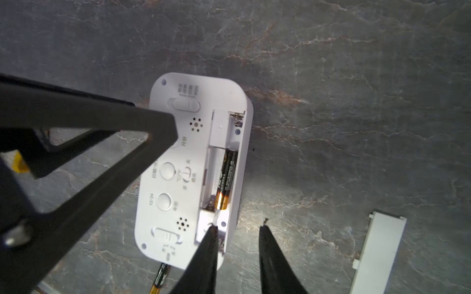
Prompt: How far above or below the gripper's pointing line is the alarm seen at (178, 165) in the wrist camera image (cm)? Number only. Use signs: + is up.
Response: 1.9

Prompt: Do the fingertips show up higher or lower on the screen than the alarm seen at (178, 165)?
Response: lower

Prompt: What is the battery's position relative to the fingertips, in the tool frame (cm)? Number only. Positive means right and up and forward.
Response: (-0.8, 1.4, 3.2)

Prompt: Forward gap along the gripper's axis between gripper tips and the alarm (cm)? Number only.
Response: 4.0

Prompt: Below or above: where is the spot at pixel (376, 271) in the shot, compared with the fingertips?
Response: below

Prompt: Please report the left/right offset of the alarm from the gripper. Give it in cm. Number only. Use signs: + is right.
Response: -4.4

